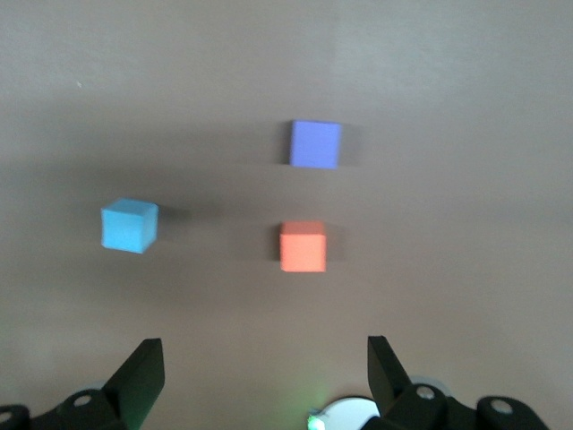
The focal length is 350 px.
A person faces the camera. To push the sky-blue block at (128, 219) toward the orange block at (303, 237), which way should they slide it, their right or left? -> left
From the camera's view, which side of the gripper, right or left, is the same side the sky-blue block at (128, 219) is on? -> left
